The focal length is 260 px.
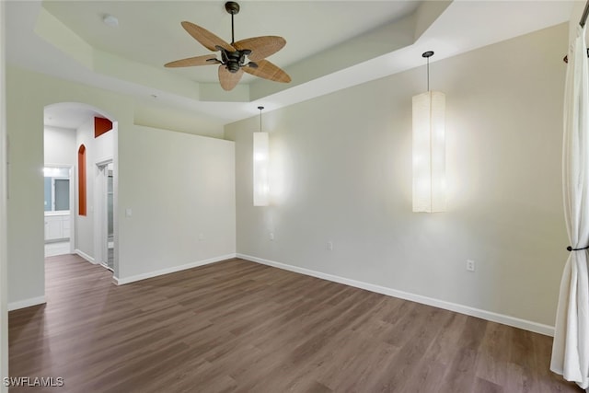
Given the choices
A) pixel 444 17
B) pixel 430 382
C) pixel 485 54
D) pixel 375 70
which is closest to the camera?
pixel 430 382

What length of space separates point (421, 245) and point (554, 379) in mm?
1522

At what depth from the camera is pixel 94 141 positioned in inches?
212

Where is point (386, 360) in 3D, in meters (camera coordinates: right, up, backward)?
(0.77, -1.36, -2.14)

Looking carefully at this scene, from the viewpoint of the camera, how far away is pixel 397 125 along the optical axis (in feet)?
11.0

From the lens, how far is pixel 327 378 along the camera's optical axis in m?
1.93

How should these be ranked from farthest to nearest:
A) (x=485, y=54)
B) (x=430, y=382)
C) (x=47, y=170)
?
(x=47, y=170)
(x=485, y=54)
(x=430, y=382)

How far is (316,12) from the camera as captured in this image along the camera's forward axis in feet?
8.78

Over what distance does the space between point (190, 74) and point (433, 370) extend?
4654 millimetres

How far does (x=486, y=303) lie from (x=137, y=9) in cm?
473

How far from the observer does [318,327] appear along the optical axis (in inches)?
105

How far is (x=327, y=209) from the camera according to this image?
4.10 metres

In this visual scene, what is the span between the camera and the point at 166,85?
3.96 m

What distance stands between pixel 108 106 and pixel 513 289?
223 inches

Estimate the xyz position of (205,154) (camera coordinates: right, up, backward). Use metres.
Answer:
(-1.75, 0.83, -5.08)

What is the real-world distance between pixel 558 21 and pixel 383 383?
3474mm

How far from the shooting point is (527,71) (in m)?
2.54

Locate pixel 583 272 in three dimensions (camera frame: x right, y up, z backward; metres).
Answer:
(2.01, -0.53, -1.80)

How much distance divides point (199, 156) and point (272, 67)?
2.95 metres

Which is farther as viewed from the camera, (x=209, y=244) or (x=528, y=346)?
(x=209, y=244)

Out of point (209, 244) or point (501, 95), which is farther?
point (209, 244)

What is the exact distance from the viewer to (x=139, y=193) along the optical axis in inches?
165

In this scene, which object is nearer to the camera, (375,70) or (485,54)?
(485,54)
